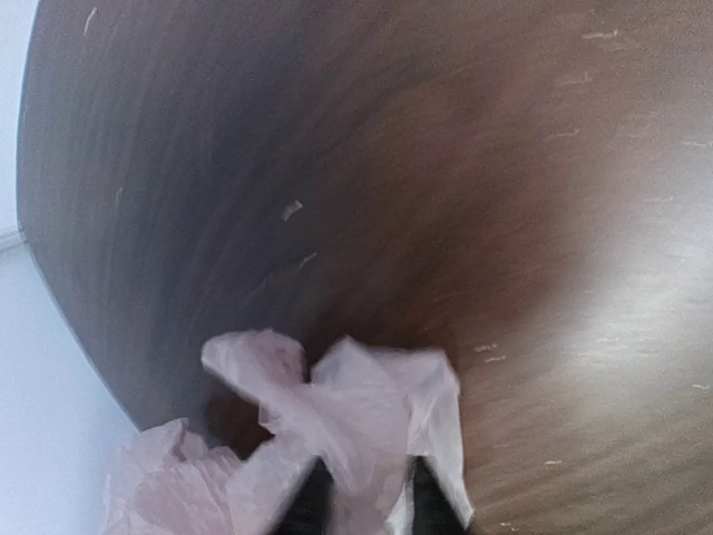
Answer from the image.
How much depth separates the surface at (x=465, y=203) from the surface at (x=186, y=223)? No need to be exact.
7 cm
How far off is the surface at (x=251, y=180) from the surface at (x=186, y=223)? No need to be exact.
6 cm
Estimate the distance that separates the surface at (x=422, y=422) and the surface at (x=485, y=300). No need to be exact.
6 cm
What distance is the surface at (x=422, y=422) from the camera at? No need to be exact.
14 cm
